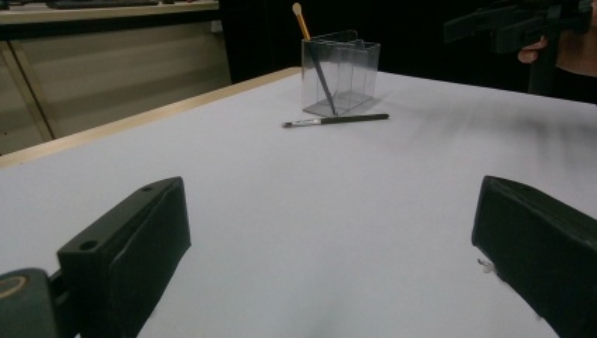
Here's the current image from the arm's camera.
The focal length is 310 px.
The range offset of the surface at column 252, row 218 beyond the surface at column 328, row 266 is 4 cm.
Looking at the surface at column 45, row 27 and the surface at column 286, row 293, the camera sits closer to the surface at column 286, row 293.
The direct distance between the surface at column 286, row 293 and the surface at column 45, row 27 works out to 108 cm.
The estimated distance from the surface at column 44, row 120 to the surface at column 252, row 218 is 141 cm.
